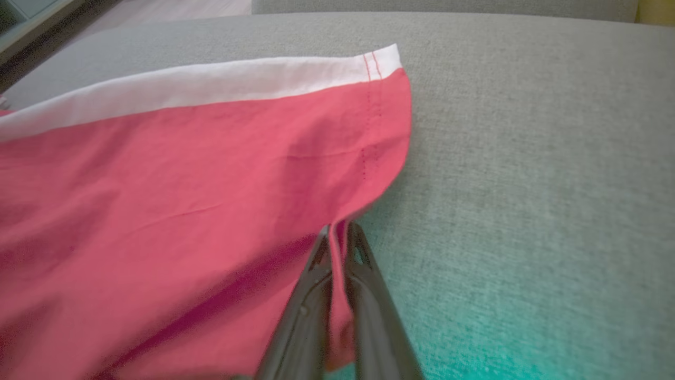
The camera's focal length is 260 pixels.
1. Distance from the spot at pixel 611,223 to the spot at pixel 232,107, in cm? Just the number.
17.2
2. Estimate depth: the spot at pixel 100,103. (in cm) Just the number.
14.0
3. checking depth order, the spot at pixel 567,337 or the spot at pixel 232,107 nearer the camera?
spot at pixel 567,337
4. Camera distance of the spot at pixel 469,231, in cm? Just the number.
9.8
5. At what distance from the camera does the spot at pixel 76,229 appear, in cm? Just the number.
11.3
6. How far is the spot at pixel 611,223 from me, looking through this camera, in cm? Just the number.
9.0
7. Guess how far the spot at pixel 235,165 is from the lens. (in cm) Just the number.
11.8
